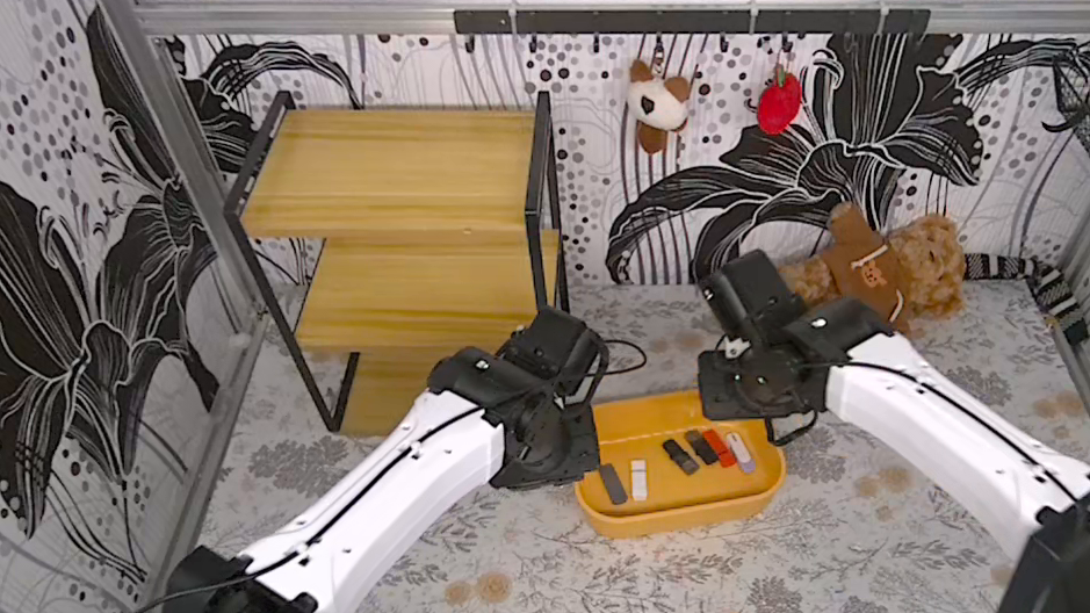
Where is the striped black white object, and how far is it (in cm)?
(977, 266), 122.3 cm
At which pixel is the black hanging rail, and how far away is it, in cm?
(806, 22), 93.4 cm
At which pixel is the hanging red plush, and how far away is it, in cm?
(777, 102), 96.1 cm
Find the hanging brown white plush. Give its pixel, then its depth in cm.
(661, 105), 96.1 cm
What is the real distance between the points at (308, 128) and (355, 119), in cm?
12.2
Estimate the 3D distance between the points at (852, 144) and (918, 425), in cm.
63.9
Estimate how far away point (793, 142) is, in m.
1.097
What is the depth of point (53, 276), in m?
0.829
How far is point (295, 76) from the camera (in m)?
1.013
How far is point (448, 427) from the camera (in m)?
0.561
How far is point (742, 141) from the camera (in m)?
1.097
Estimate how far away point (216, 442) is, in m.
1.126
